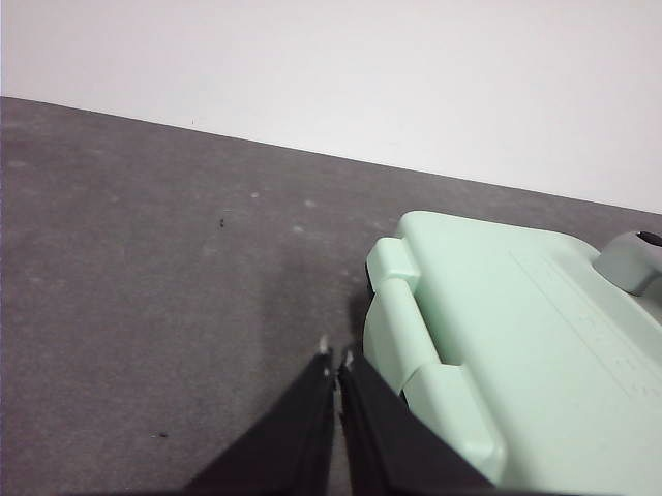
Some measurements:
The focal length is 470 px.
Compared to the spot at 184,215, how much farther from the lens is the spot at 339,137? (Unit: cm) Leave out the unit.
25.9
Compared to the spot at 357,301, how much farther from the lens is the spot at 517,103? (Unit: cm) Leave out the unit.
32.1
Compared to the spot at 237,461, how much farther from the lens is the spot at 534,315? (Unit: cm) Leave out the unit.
18.6
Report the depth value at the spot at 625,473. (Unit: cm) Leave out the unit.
17.2
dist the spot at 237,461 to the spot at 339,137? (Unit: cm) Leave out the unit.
66.9
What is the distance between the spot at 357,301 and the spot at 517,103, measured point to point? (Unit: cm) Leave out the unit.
48.7
